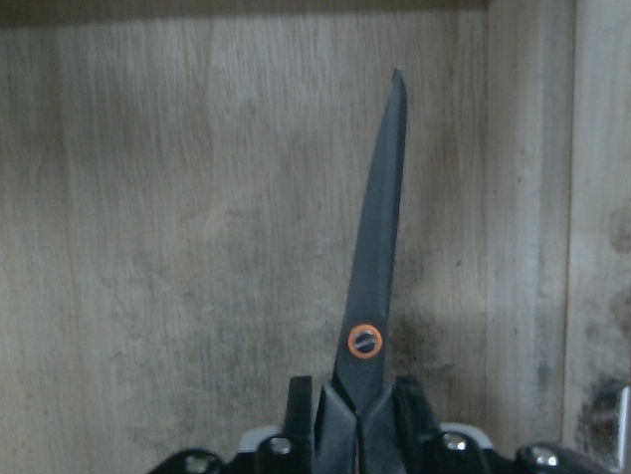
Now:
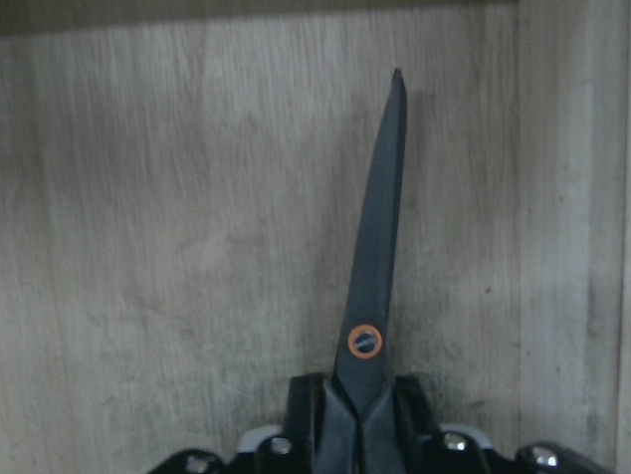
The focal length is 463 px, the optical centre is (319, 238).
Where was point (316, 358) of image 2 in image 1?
[304, 321]
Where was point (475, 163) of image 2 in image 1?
[448, 150]
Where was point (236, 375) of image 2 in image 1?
[232, 335]
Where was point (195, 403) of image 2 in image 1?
[194, 360]
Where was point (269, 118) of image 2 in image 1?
[266, 105]
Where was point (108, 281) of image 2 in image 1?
[120, 247]
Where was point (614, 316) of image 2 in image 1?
[562, 279]
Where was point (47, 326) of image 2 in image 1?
[63, 286]
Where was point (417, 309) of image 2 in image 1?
[395, 279]
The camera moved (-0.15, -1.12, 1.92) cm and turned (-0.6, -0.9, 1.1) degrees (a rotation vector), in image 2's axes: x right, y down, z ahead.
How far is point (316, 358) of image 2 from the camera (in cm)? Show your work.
Same point in image 1: (304, 321)
Lens distortion: small
Corrected for the turn = (304, 321) rotated by (0.6, 0.9, -1.1) degrees = (313, 316)
Parallax in y = 316 − 358 = -42 px
Pixels from centre = 316 − 238 = 78 px
Depth = (focal length × move down − pixels from centre × move ahead) / parallax = (463 × (-1.12) − 78 × 1.92) / (-42) = (-518.56 − 149.76) / (-42) = -668.32 / (-42) = 15.9 cm
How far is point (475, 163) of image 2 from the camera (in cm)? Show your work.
Same point in image 1: (448, 150)
Lens distortion: small
Corrected for the turn = (448, 150) rotated by (0.6, 0.9, -1.1) degrees = (454, 142)
Parallax in x = 454 − 475 = -21 px
Pixels from centre = 454 − 319 = 135 px
Depth = (focal length × move right − pixels from centre × move ahead) / parallax = (463 × (-0.15) − 135 × 1.92) / (-21) = (-69.45 − 259.2) / (-21) = -328.65 / (-21) = 15.6 cm
